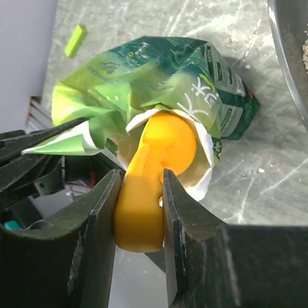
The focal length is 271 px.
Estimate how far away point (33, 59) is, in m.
0.71
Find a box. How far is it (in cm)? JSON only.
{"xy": [286, 60], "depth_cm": 28.0}
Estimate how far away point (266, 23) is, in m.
0.35
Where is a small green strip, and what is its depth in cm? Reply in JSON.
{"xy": [73, 40], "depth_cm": 60.2}
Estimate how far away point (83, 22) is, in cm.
59.7
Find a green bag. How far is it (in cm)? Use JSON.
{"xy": [152, 71], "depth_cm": 29.5}
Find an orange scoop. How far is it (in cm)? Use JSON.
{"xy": [156, 150], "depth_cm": 16.9}
